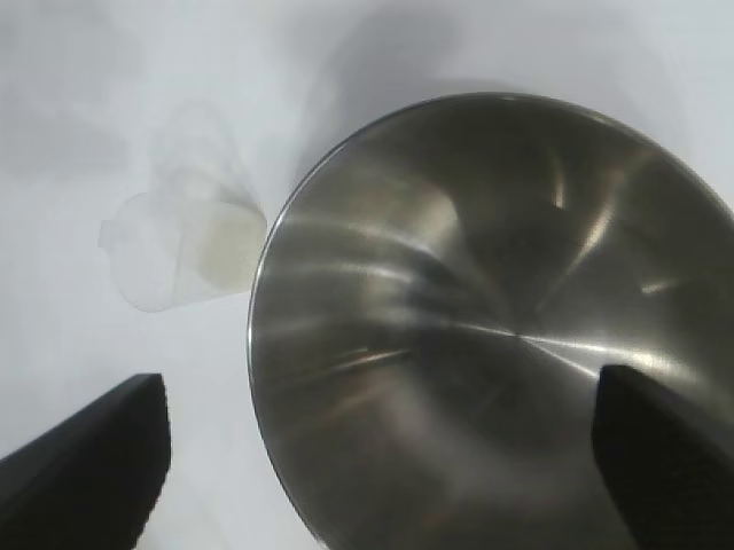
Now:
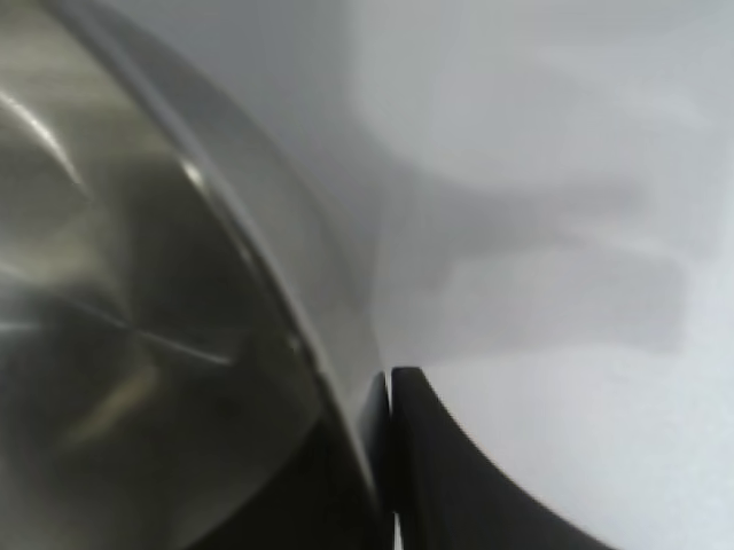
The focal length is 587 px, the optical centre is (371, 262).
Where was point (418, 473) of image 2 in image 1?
on the gripper
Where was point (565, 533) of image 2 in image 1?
on the gripper
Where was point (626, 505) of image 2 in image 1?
out of view
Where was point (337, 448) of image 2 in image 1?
on the gripper
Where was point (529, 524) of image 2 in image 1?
on the gripper
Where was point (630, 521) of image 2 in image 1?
out of view
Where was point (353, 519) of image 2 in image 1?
on the gripper
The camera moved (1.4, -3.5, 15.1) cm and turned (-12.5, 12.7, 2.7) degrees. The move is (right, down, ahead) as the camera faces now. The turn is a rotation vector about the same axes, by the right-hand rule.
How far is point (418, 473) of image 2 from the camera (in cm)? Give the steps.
Match in image 1: it moves with the camera, so can't triangulate
Estimated depth ≈ 8.1 cm
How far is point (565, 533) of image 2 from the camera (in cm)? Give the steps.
Match in image 1: it moves with the camera, so can't triangulate
Estimated depth ≈ 6.5 cm
